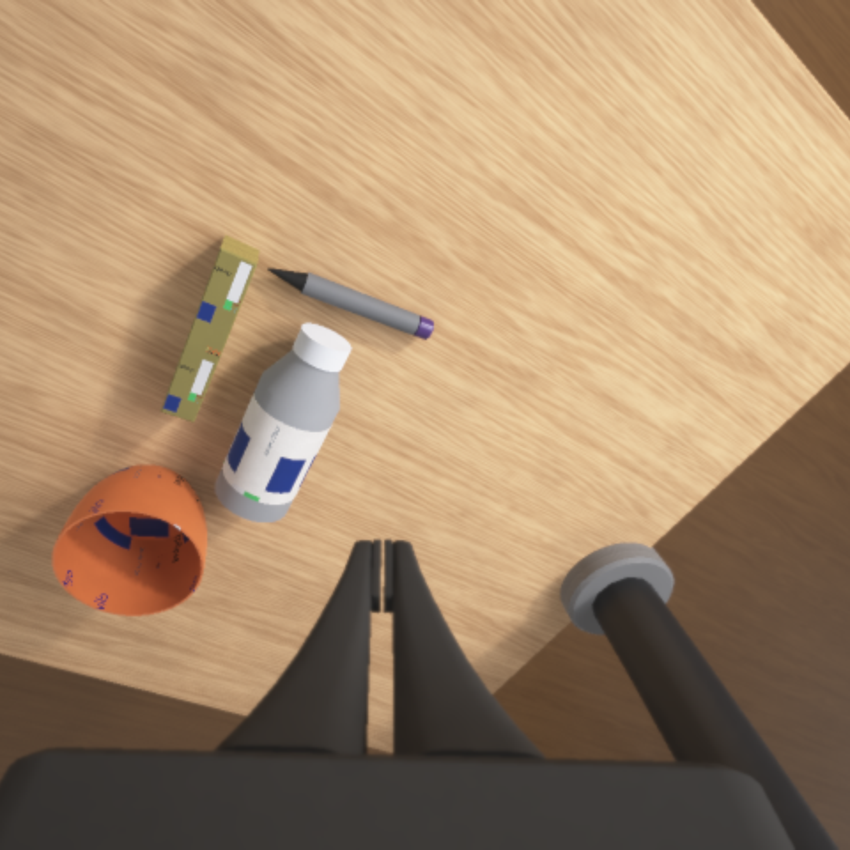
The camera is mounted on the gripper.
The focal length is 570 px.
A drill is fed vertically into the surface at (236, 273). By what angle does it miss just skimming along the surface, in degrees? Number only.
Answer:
90
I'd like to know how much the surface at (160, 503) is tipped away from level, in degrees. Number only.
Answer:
88
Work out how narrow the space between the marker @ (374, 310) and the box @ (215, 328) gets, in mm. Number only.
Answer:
7
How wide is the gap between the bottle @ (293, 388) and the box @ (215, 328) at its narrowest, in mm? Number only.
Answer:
25
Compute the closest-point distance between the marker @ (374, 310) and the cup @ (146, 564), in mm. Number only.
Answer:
141
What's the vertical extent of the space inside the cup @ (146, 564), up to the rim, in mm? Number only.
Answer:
57
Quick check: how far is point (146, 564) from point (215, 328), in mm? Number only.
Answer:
182
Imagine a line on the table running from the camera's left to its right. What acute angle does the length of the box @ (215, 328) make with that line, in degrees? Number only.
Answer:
60
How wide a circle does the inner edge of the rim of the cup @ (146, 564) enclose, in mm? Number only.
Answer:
81
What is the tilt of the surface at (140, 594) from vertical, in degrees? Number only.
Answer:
3
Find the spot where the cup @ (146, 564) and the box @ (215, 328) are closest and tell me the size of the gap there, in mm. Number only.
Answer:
46
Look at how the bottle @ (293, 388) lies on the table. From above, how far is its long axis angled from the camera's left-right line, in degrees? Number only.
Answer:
61
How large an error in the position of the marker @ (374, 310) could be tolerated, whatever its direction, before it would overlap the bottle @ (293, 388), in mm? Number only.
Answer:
13
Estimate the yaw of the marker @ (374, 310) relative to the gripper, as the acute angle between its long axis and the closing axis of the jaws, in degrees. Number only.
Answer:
24
